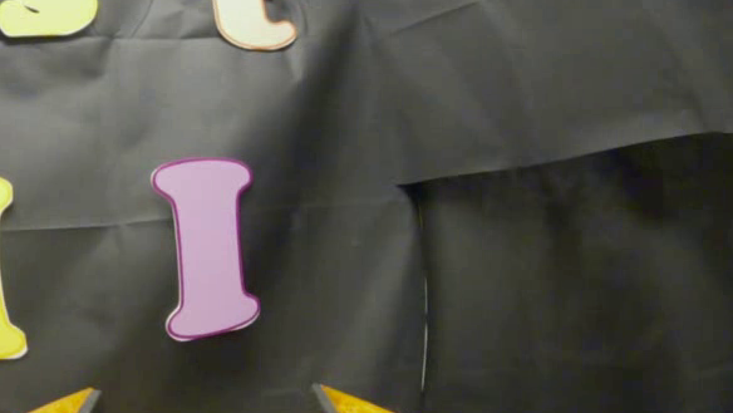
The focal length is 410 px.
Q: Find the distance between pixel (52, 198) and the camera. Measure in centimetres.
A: 43.1 cm
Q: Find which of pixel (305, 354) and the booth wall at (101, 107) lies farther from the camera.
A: Pixel (305, 354)
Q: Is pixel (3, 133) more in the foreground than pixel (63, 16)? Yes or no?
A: Yes
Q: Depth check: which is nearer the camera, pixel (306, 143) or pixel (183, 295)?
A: Pixel (183, 295)
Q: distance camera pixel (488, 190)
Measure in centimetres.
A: 74.9 cm
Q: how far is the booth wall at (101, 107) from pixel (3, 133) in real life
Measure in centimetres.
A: 16.9 cm
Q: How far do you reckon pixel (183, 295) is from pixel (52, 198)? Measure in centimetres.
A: 25.4 cm
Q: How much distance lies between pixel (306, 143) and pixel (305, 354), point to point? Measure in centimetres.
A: 42.9 cm
